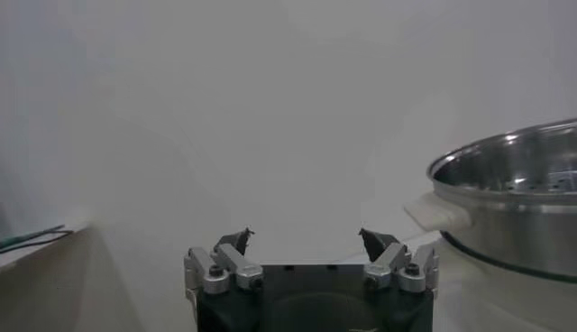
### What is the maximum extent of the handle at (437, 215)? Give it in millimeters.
71 mm.

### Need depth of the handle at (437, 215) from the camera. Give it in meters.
0.316 m.

